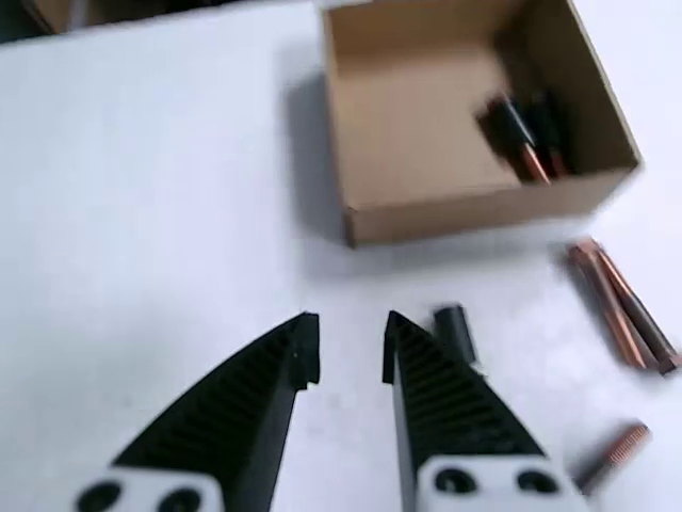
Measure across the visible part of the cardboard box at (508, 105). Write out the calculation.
True span ≈ 15.4 cm
Endpoints: (332, 128), (611, 92)
Span in pixels = sqrt((611 - 332)^2 + (128 - 92)^2) = 281 px
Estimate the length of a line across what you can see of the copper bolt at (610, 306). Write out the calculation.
True span ≈ 7.1 cm
Endpoints: (578, 244), (643, 368)
Span in pixels = sqrt((643 - 578)^2 + (368 - 244)^2) = 140 px
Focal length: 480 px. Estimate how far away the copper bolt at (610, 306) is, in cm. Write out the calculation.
Distance from the camera = focal length * true span / span in pixels = 480 * 7.1 / 140 = 24.3 cm
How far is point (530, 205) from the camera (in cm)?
26.6
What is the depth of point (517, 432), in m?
0.087
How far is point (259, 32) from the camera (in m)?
0.370
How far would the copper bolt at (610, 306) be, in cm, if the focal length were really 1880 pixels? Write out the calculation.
Distance from the camera = focal length * true span / span in pixels = 1880 * 7.1 / 140 = 95.3 cm
